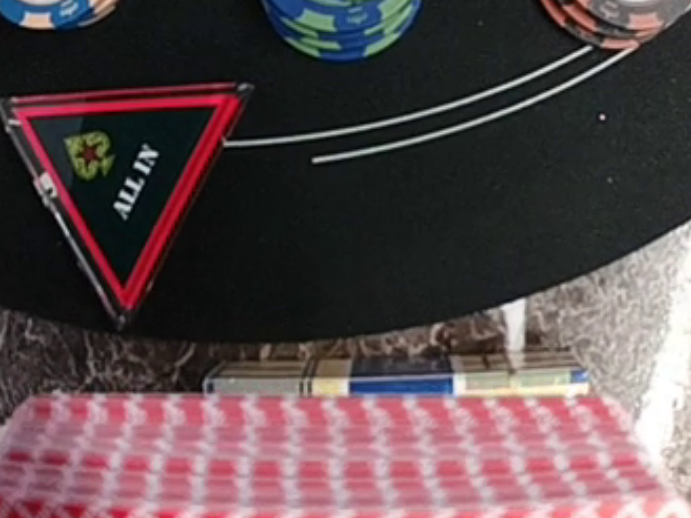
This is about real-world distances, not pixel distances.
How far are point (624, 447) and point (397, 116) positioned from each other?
0.410 ft

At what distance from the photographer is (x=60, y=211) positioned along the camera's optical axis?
177 millimetres

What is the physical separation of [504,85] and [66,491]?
0.146 metres

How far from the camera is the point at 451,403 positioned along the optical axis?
68 millimetres

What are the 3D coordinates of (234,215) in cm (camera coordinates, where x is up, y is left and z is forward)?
(1.1, 2.7, 17.8)

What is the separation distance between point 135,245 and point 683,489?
163 mm

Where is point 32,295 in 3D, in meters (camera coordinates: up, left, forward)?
(-0.011, 0.085, 0.185)

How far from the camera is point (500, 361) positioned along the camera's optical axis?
172mm

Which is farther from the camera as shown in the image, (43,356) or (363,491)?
(43,356)

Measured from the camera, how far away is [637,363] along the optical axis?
17.8cm

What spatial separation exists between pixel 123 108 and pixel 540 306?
116 millimetres

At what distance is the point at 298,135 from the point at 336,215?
22 mm

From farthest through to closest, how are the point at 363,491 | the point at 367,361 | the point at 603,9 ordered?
1. the point at 367,361
2. the point at 603,9
3. the point at 363,491

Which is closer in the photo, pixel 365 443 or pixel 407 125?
pixel 365 443

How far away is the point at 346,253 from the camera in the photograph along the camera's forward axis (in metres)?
0.178

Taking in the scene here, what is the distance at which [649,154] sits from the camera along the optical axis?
17.0 cm

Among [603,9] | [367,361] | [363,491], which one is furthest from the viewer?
[367,361]

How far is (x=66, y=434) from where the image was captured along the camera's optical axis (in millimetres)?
61

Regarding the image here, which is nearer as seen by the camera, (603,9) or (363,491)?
(363,491)

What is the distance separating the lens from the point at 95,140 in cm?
17.4

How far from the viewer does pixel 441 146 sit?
0.173 m

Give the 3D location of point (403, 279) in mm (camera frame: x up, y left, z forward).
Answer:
(-5, -14, 177)

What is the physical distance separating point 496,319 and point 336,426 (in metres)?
0.122
